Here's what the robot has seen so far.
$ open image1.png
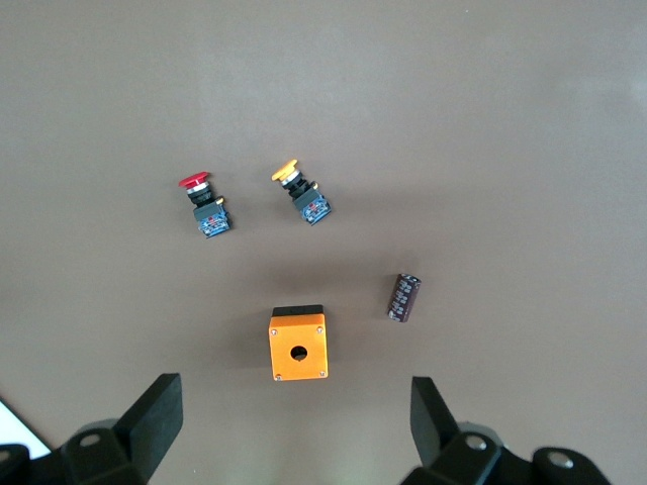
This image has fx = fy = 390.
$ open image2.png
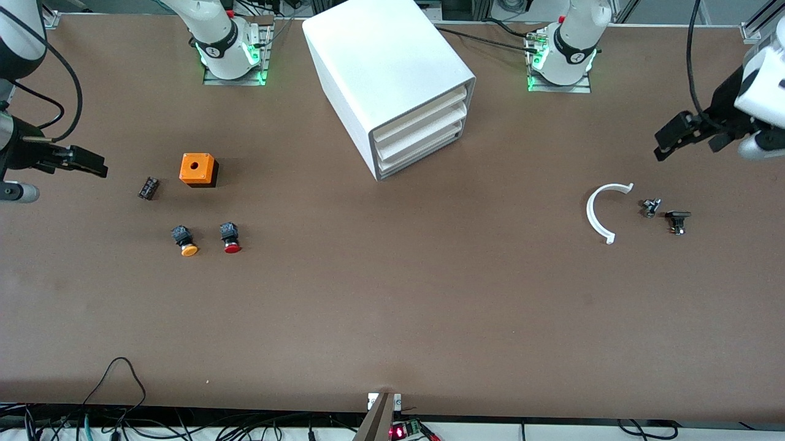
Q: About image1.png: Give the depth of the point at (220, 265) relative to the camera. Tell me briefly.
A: It's roughly 535 mm from the lens.
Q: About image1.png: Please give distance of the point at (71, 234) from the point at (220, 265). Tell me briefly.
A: It comes to 200 mm.
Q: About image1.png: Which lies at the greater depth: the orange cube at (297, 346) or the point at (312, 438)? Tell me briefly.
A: I'd go with the point at (312, 438).
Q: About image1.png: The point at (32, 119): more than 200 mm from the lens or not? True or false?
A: True.
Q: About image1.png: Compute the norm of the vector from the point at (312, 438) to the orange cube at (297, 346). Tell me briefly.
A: Estimated: 210 mm.
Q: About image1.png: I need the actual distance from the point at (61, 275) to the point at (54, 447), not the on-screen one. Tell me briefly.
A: About 286 mm, straight-line.
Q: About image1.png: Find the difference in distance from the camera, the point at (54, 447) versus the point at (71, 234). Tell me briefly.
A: By about 84 mm.
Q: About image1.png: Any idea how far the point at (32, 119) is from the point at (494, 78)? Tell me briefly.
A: About 573 mm apart.
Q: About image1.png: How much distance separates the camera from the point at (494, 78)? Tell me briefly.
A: Roughly 485 mm from the viewpoint.
